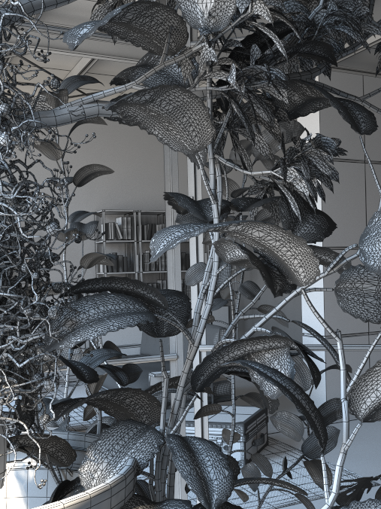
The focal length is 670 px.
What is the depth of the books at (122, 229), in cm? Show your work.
Edge pixels: (121, 216), (123, 239)
Real span ≈ 31.7 cm
Span in pixels = sqrt((123 - 121)^2 + (239 - 216)^2) = 23 px
Distance from the camera = focal length * real span / span in pixels = 670 * 31.7 / 23 = 923.4 cm
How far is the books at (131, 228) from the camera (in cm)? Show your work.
Edge pixels: (130, 216), (131, 239)
Real span ≈ 32.2 cm
Span in pixels = sqrt((131 - 130)^2 + (239 - 216)^2) = 23 px
Distance from the camera = focal length * real span / span in pixels = 670 * 32.2 / 23 = 938.0 cm
